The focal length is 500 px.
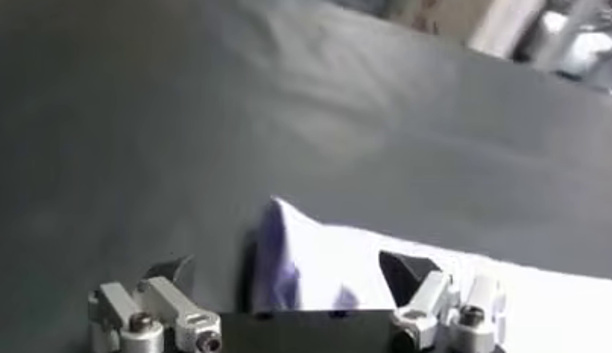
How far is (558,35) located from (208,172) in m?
1.499

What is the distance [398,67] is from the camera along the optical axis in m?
0.495

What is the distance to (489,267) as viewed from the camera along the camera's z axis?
0.329 meters

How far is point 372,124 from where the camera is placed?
1.344ft

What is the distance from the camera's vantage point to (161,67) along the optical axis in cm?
37.1

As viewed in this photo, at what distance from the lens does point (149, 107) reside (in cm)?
33.6

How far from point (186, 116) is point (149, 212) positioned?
9.1 cm

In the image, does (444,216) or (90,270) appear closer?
(90,270)

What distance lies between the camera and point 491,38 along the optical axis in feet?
4.343

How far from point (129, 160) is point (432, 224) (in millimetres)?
202

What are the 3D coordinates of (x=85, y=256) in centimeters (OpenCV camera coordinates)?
(-10.9, 3.9, 24.1)

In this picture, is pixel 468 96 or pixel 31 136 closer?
pixel 31 136

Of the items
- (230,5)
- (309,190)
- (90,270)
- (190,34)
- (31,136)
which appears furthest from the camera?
(230,5)

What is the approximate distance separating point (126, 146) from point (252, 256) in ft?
0.346

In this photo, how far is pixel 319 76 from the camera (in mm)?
436

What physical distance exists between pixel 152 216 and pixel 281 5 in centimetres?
31.7

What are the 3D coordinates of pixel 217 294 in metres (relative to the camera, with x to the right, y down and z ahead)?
(-0.045, 0.059, 0.252)

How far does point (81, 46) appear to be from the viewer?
0.358 metres

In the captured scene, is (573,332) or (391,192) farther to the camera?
(391,192)

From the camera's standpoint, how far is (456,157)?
41.5 cm

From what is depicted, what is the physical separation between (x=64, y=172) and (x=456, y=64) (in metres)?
0.420

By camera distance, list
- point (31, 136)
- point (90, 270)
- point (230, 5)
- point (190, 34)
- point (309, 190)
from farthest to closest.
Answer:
point (230, 5)
point (190, 34)
point (309, 190)
point (31, 136)
point (90, 270)

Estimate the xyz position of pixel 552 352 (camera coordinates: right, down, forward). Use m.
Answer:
(0.133, 0.095, 0.285)
